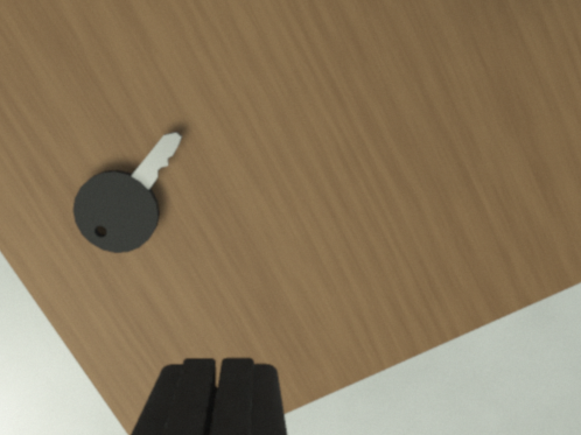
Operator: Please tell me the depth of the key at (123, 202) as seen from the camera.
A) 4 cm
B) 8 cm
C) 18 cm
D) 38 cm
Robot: C
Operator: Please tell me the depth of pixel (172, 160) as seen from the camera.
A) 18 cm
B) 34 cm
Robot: A
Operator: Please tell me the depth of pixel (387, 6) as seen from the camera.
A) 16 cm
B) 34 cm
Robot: A
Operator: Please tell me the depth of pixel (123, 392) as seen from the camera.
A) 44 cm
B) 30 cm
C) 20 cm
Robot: C
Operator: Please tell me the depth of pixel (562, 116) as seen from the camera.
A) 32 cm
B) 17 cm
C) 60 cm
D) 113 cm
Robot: B
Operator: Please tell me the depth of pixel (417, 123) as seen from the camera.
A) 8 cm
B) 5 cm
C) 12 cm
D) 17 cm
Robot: D
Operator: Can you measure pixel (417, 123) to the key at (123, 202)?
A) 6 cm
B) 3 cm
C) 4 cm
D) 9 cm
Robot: D
